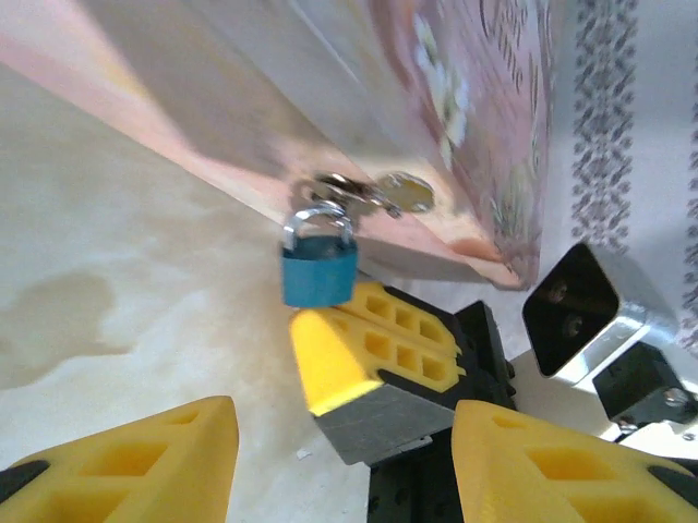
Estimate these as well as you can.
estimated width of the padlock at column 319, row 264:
0.9 in
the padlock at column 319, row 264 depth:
5.4 in
